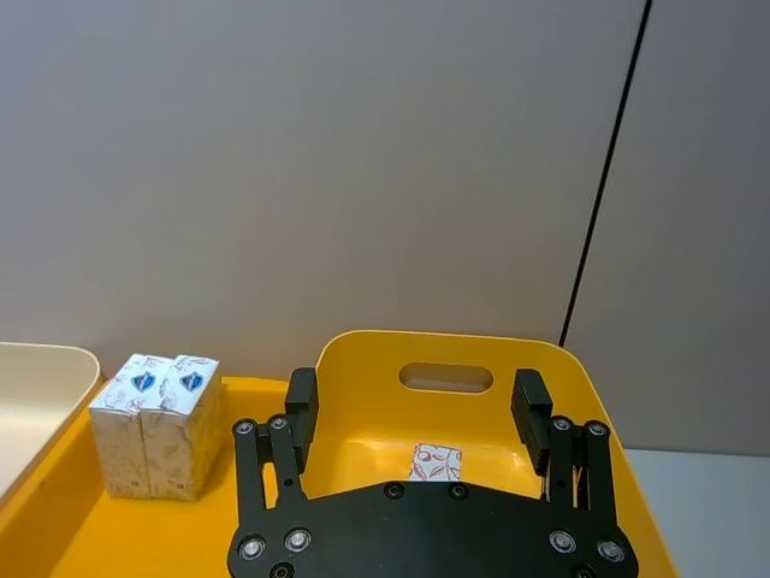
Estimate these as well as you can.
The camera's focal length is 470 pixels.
**Question:** Give me a length estimate for the small cream carton at pixel (183, 426).
1: 11.2 centimeters 2: 99.4 centimeters 3: 23.1 centimeters 4: 48.0 centimeters
**Answer:** 1

**Question:** Looking at this photo, what's the depth of the small cream carton at pixel (183, 426)?
1: 15.1 centimeters 2: 71.9 centimeters 3: 32.9 centimeters
**Answer:** 3

**Question:** How far apart are the deep yellow bin at pixel (63, 529) and the small cream carton at pixel (183, 426) in real space, point to point?
1: 7.7 centimeters 2: 11.5 centimeters 3: 17.4 centimeters 4: 5.1 centimeters
**Answer:** 2

